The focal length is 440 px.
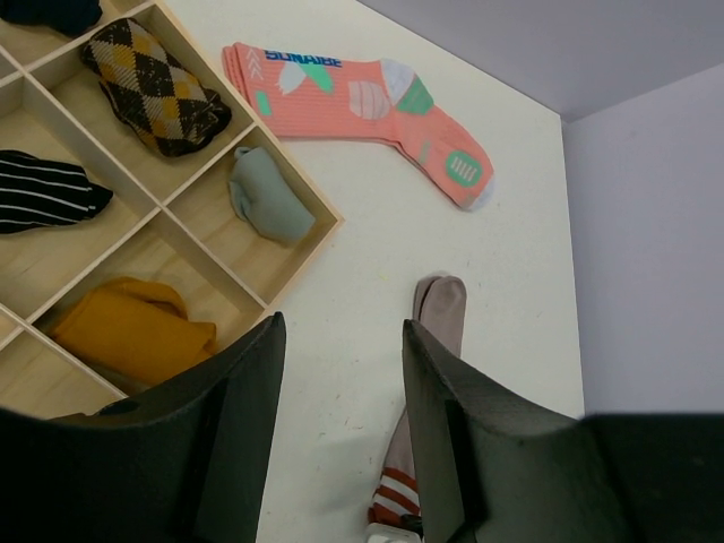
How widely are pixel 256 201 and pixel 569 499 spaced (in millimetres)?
359

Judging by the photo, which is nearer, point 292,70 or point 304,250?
point 304,250

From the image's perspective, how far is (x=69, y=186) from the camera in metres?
0.29

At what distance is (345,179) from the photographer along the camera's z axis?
47.5 cm

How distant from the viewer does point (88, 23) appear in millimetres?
314

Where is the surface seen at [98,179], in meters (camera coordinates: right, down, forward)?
(-0.192, -0.070, 0.323)

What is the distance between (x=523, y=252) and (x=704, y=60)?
38.4 cm

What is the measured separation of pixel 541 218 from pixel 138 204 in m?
0.60

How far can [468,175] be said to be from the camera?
0.57m

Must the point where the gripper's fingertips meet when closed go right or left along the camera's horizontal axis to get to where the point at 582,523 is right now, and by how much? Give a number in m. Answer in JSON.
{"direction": "right", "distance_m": 0.025}

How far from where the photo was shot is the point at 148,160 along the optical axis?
1.142 ft

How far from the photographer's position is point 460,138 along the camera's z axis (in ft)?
1.87

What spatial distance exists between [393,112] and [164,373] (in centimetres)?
37.1

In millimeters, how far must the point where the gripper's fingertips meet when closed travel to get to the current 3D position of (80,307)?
206

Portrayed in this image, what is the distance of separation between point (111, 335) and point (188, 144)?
0.15 metres

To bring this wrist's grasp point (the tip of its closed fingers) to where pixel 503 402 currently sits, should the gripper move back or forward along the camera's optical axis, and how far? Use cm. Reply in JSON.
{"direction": "back", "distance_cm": 6.9}

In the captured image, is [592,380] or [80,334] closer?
[80,334]

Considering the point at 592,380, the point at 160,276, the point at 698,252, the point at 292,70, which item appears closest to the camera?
the point at 160,276

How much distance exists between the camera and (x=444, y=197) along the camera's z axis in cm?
57.1

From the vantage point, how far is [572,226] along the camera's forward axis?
811mm

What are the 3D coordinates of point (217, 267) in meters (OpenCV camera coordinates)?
(-0.107, -0.005, 0.334)

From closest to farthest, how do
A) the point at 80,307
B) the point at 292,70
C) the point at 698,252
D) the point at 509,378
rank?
the point at 80,307
the point at 292,70
the point at 509,378
the point at 698,252

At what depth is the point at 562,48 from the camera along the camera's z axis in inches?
24.22

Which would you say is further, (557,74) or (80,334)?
(557,74)

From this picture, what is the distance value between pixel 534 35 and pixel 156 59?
0.50 metres

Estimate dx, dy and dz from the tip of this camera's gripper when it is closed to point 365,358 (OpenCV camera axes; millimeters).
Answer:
(12, 70, 316)

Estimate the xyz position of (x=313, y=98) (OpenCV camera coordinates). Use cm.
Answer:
(-4.7, -17.6, 44.2)
